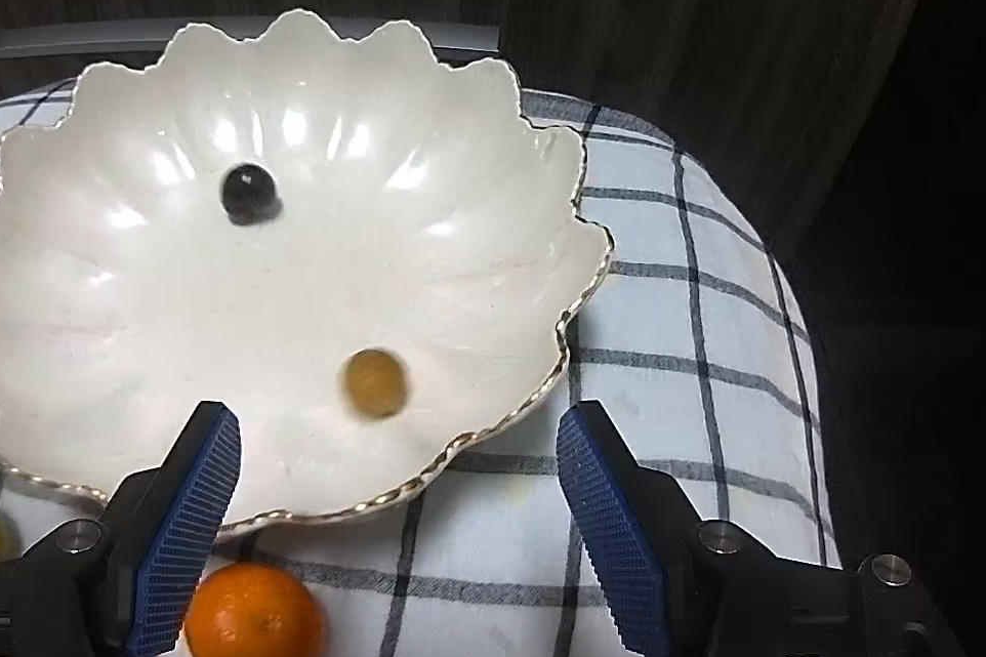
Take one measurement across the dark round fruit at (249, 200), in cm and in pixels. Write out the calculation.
Physical span ~ 3.3 cm
Endpoints: (238, 165), (258, 225)
Span in pixels = sqrt((258 - 238)**2 + (225 - 165)**2) = 63 px
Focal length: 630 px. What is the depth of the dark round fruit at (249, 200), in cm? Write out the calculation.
Distance = focal length * physical span / span in pixels = 630 * 3.3 / 63 = 33.0 cm
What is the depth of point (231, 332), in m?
0.276
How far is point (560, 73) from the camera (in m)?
0.592
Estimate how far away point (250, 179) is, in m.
0.305
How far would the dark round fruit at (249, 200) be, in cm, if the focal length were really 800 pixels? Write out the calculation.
Distance = focal length * physical span / span in pixels = 800 * 3.3 / 63 = 41.9 cm
